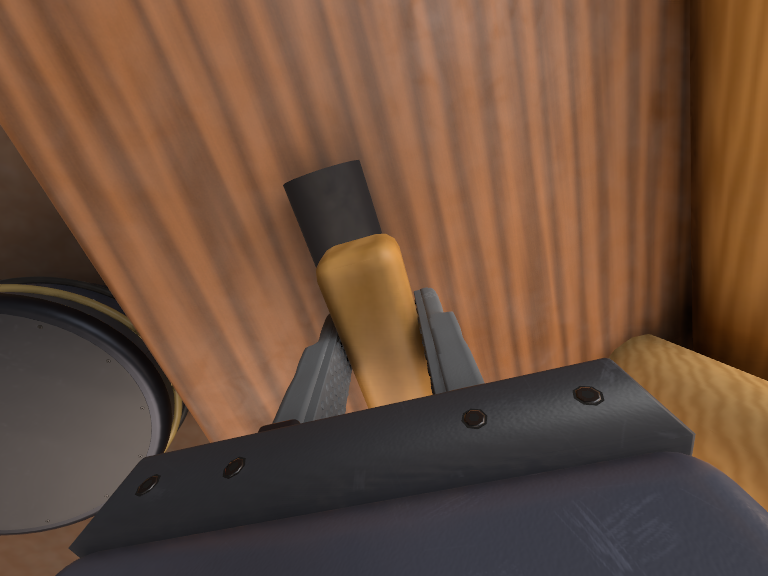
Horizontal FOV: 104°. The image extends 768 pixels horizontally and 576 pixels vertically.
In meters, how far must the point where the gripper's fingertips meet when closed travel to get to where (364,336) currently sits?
0.04

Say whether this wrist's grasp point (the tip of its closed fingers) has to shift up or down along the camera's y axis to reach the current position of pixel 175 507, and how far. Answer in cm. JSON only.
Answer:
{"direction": "down", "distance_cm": 2.8}

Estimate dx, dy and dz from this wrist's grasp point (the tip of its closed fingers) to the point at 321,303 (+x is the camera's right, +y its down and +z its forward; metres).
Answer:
(-0.070, 0.003, 0.180)

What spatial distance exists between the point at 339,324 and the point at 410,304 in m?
0.03

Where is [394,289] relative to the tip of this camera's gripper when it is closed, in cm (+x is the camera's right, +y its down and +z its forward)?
(0.4, -1.4, -4.1)

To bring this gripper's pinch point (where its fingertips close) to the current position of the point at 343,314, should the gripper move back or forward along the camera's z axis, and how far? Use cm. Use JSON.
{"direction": "back", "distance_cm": 3.7}

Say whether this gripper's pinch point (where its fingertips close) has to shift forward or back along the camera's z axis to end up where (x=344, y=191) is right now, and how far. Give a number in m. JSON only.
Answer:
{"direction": "forward", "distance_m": 0.089}

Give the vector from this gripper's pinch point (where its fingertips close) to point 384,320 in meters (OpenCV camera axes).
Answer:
(0.000, -0.002, -0.036)

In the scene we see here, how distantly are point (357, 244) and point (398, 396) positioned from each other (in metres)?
0.07

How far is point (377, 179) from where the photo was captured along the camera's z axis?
0.32m

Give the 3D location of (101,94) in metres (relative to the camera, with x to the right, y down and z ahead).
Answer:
(-0.232, -0.159, 0.247)

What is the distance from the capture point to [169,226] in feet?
0.93

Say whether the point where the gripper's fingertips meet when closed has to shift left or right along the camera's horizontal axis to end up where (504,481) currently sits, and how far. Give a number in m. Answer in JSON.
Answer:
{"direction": "right", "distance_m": 0.018}

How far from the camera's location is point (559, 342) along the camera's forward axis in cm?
43.3

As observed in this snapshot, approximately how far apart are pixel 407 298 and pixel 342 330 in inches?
1.16

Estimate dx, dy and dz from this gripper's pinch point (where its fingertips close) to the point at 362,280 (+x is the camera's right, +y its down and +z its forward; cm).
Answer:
(-0.8, -1.7, -4.3)

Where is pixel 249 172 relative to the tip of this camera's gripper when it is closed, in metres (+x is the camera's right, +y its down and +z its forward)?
(-0.128, -0.125, 0.131)

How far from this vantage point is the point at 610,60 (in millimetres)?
341

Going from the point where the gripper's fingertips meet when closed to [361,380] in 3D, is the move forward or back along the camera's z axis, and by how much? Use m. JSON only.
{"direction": "back", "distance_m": 0.023}

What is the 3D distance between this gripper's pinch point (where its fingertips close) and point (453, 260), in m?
0.23
